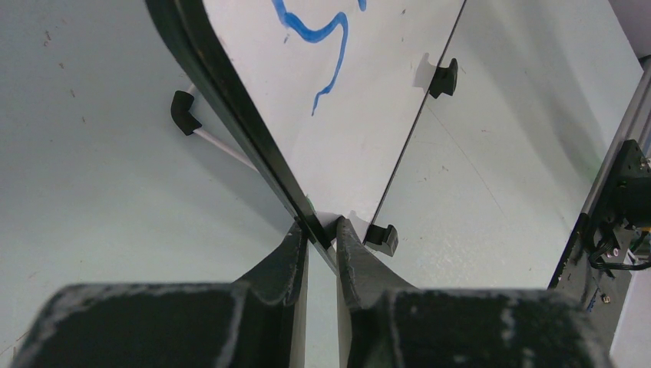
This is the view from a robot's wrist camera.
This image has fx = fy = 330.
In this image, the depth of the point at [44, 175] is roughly sixteen centimetres.
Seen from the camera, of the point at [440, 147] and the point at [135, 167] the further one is the point at [440, 147].
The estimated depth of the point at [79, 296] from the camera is three centimetres.
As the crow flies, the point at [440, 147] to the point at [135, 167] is twenty-four centimetres.
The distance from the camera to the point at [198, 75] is six centimetres.
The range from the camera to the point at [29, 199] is sixteen centimetres.
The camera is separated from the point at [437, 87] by twenty-eight centimetres.
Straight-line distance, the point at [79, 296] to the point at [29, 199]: eighteen centimetres.
